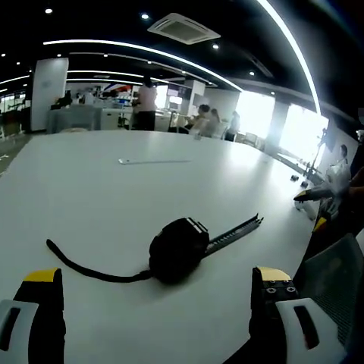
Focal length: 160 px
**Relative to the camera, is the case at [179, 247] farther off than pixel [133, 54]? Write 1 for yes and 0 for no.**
0

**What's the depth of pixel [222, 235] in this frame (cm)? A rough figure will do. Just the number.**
31

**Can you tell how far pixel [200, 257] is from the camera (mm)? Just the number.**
225

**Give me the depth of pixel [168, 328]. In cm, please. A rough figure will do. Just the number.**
14

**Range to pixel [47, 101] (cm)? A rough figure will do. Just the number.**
315

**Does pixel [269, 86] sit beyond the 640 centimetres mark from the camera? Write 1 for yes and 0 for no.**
0

